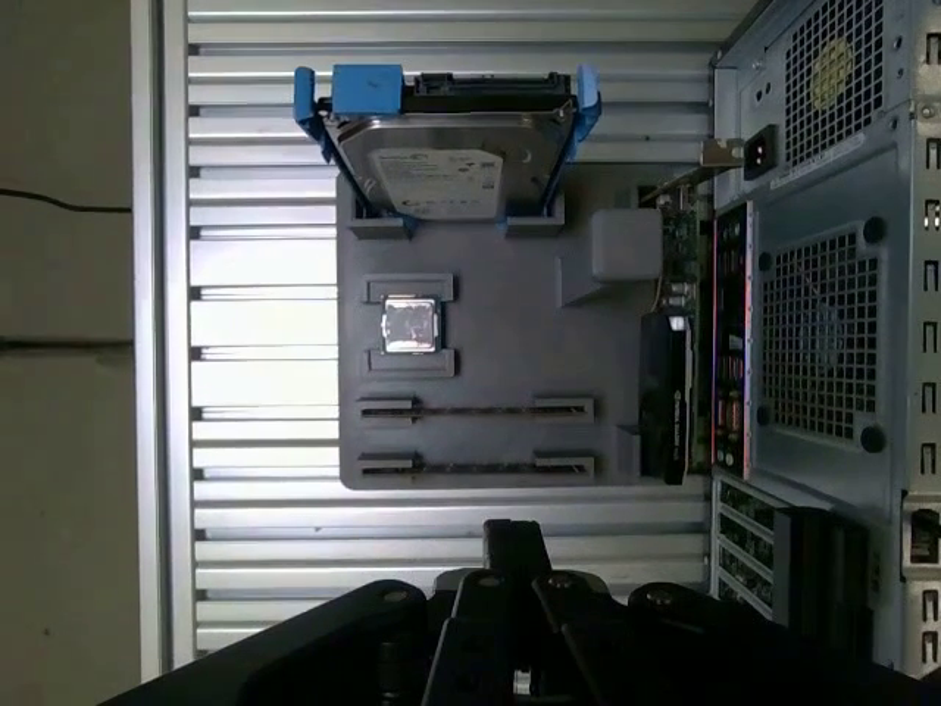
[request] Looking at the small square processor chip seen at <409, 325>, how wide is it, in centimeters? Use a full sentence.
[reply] To grasp the small square processor chip seen at <409, 325>, the gripper must open about 3.5 cm.
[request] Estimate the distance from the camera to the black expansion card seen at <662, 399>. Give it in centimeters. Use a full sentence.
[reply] The z-distance from the camera to the black expansion card seen at <662, 399> is 31.0 cm.
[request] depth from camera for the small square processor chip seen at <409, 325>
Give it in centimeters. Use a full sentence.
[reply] The range from the camera to the small square processor chip seen at <409, 325> is 35.8 cm.
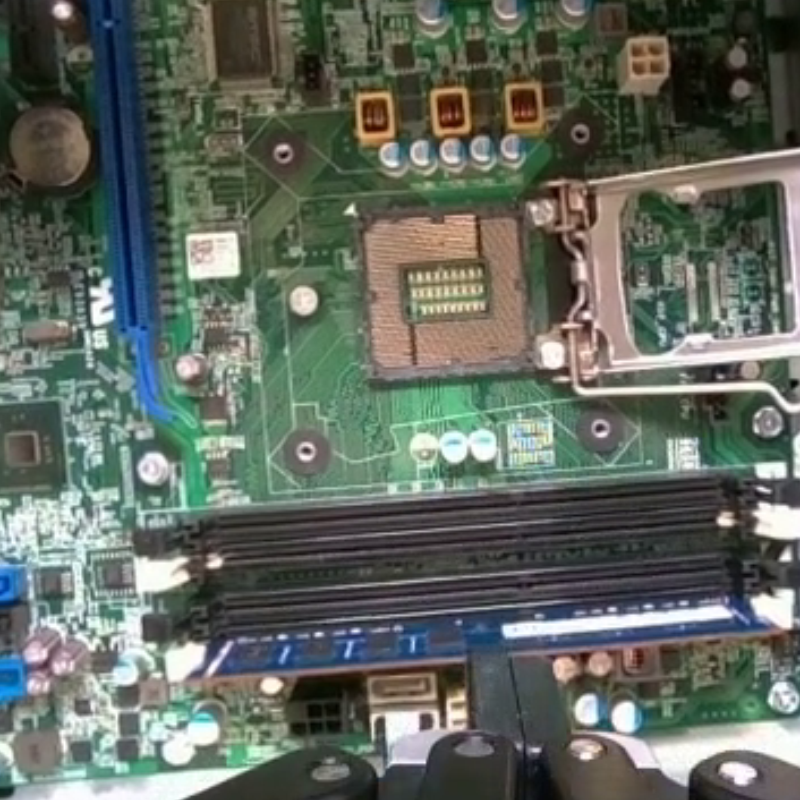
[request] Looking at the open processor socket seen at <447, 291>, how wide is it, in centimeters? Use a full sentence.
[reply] To grasp the open processor socket seen at <447, 291>, the gripper must open about 4.0 cm.
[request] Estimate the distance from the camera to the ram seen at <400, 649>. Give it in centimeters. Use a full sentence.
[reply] The z-distance from the camera to the ram seen at <400, 649> is 20.9 cm.
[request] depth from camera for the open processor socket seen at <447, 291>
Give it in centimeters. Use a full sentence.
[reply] The range from the camera to the open processor socket seen at <447, 291> is 22.6 cm.
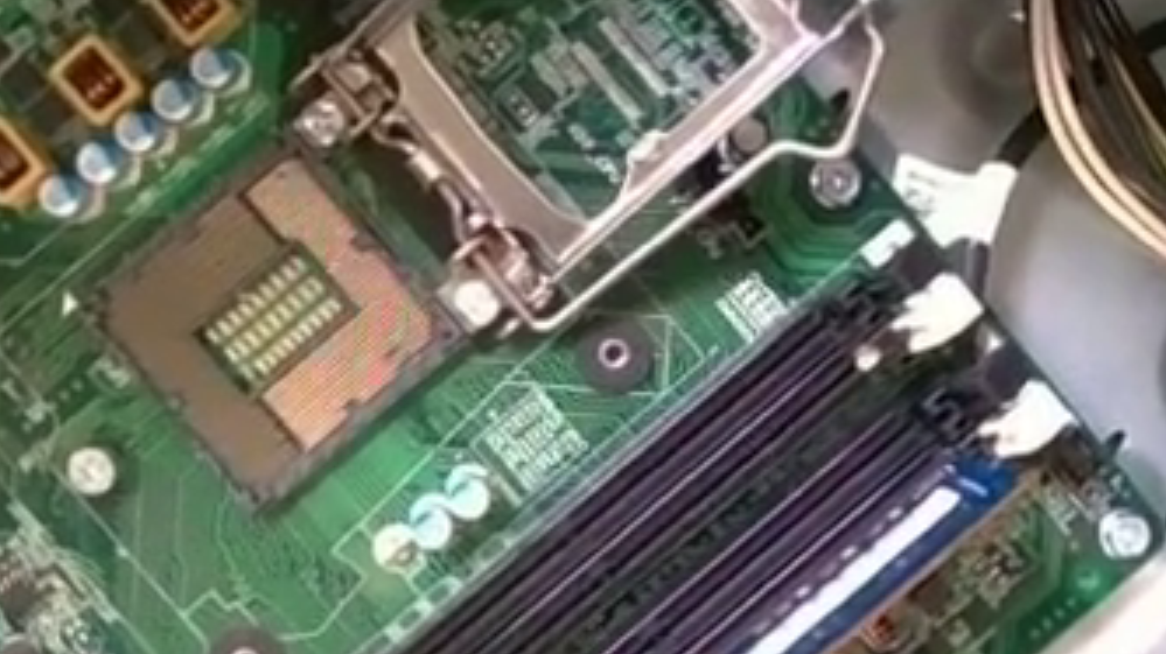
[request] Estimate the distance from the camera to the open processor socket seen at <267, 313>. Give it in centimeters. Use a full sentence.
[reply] The z-distance from the camera to the open processor socket seen at <267, 313> is 21.2 cm.
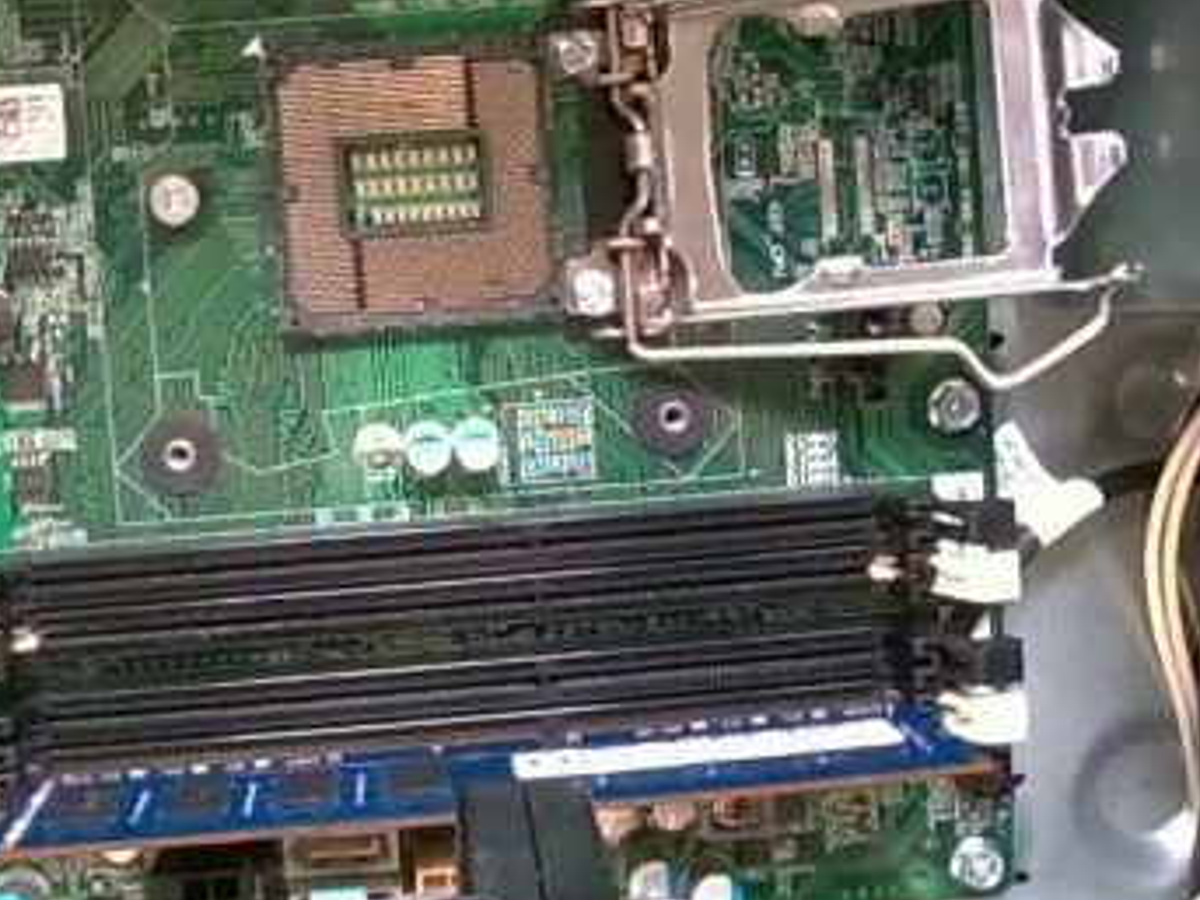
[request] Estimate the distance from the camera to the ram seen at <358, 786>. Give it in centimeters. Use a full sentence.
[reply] The z-distance from the camera to the ram seen at <358, 786> is 19.2 cm.
